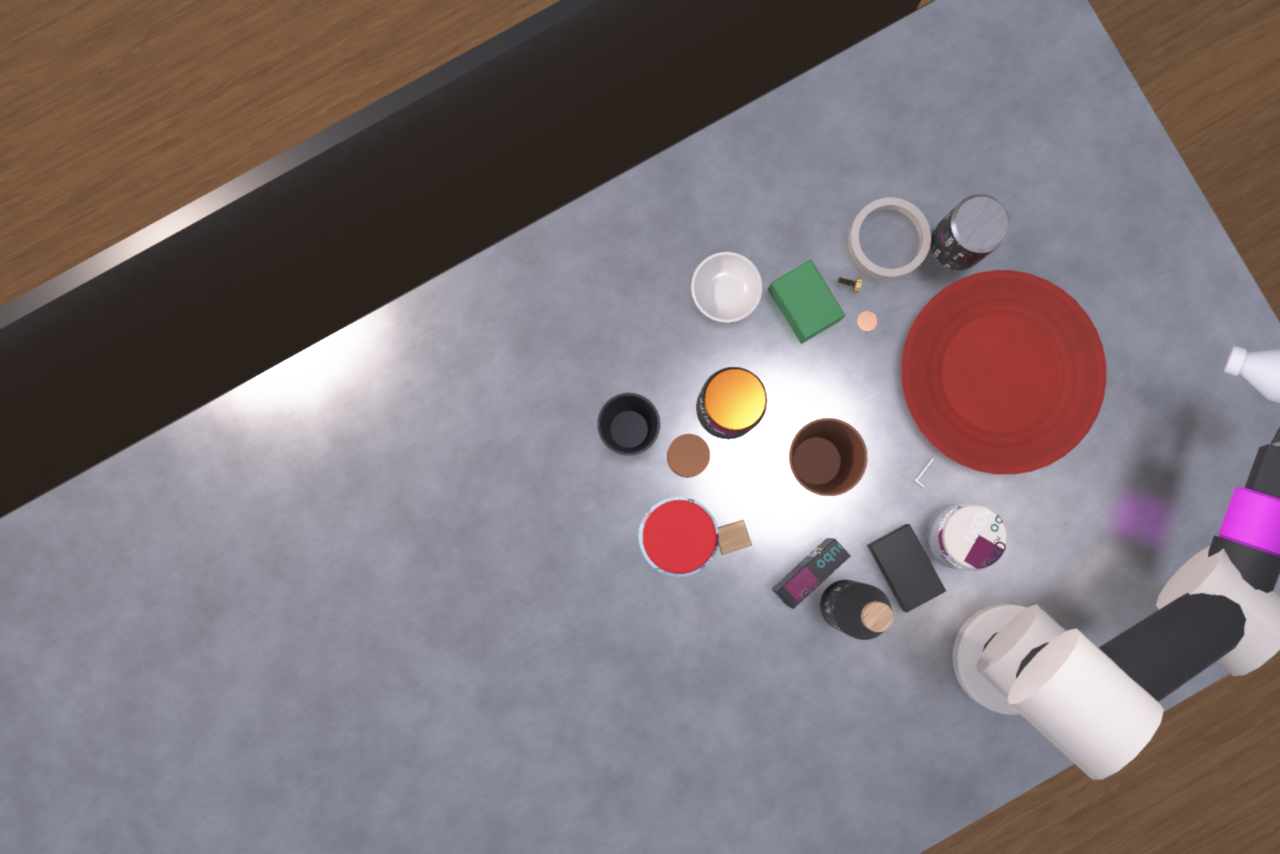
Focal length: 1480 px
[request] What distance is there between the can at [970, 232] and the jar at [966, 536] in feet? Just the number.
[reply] 1.1
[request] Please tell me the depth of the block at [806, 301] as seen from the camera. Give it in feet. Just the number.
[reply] 5.6
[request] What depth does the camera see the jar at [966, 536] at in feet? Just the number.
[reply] 5.4
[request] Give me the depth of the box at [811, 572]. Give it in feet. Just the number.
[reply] 5.4
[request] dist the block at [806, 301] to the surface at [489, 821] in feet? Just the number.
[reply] 2.3
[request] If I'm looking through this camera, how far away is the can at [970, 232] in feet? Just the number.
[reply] 5.4
